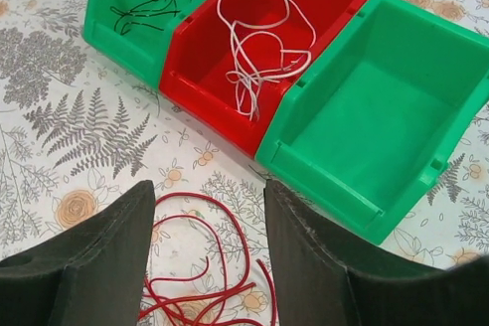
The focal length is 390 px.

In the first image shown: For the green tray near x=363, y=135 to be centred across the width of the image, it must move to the left.
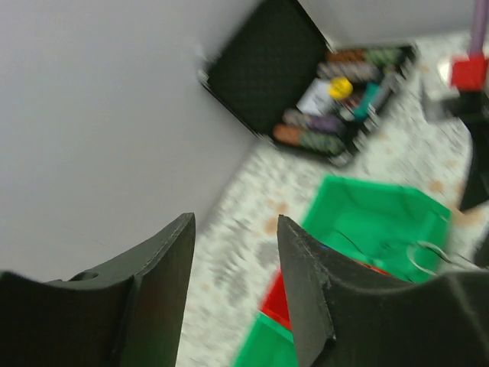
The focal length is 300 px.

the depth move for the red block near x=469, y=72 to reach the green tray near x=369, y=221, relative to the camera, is farther
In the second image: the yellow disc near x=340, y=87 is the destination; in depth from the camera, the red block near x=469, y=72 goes farther
